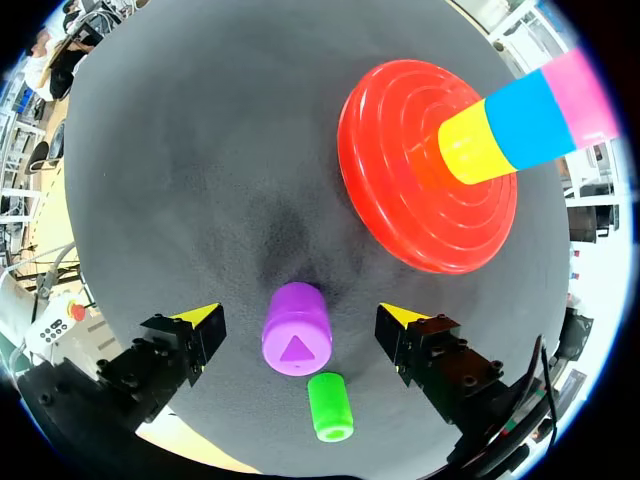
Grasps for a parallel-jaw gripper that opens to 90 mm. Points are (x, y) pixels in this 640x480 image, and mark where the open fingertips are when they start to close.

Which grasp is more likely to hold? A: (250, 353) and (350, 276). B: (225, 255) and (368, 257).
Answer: A

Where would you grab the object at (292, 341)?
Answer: [[250, 316], [344, 320]]

